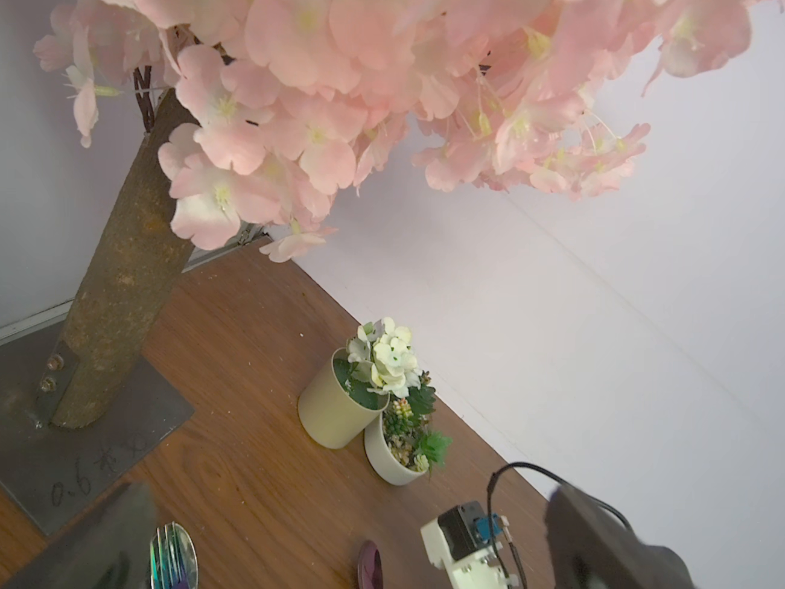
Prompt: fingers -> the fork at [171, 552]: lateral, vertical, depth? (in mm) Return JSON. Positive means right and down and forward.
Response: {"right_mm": -127, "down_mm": 223, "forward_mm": 112}

